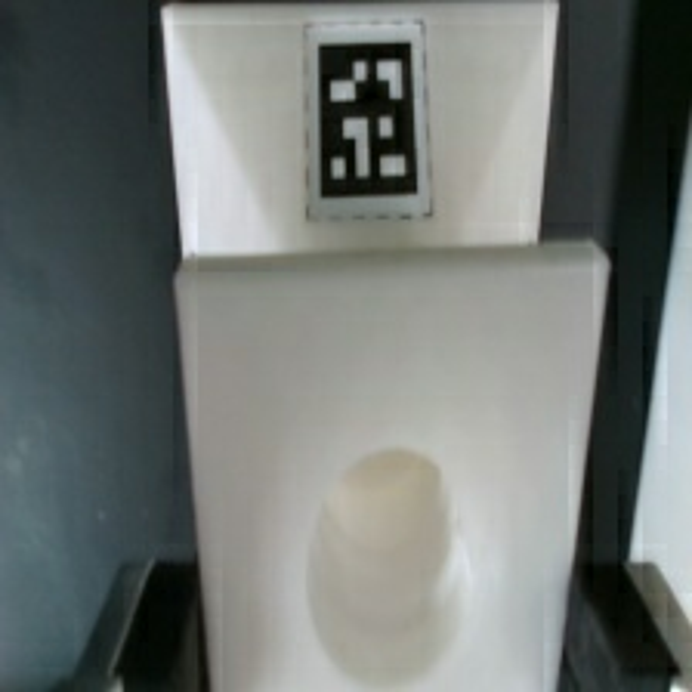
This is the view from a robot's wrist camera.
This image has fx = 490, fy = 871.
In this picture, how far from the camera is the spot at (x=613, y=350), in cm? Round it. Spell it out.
fourteen centimetres
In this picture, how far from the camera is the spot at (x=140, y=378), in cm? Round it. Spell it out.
thirteen centimetres
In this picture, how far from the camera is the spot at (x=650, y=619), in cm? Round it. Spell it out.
seven centimetres
